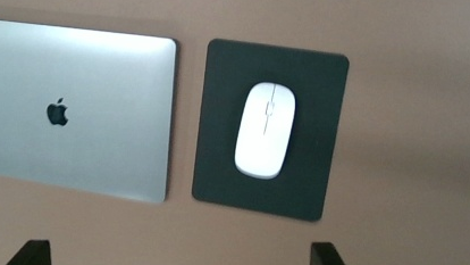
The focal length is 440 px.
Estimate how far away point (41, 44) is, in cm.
55.7
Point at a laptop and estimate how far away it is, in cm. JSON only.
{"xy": [61, 105], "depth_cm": 56.7}
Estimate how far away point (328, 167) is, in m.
0.527
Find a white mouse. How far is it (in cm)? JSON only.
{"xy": [263, 138], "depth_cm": 51.4}
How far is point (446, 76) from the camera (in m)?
0.483
